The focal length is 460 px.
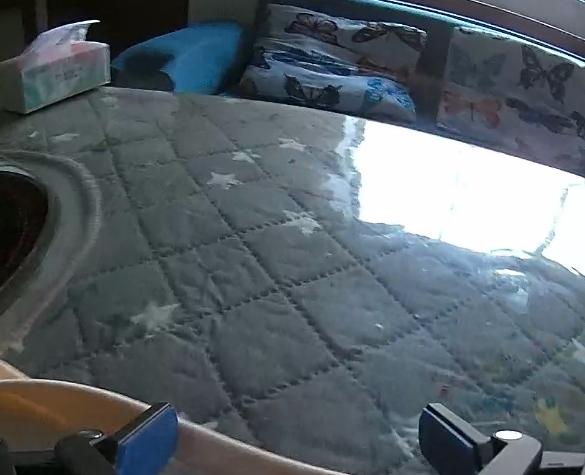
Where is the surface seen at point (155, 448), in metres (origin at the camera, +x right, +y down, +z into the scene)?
(-0.036, 0.054, 0.108)

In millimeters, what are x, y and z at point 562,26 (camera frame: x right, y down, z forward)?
(1414, -1183, 1964)

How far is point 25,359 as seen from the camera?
0.605 feet

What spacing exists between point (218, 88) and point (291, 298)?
1408 mm

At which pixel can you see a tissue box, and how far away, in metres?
(53, 69), 0.444 metres

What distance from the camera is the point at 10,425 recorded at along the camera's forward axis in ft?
0.425

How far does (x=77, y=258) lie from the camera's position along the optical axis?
25.0cm

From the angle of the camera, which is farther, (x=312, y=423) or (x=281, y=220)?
(x=281, y=220)

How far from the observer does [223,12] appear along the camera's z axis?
1.860 meters

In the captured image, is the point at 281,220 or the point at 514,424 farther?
the point at 281,220

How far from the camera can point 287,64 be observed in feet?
5.036

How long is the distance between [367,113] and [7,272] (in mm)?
1386

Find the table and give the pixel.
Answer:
[329, 273]

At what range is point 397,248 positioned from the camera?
28.3 centimetres

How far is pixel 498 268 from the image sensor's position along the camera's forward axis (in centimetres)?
27.9

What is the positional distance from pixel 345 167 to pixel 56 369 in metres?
0.267

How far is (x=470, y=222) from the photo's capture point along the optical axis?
0.323 meters

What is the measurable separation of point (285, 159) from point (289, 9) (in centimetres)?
150.1

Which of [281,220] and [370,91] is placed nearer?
[281,220]
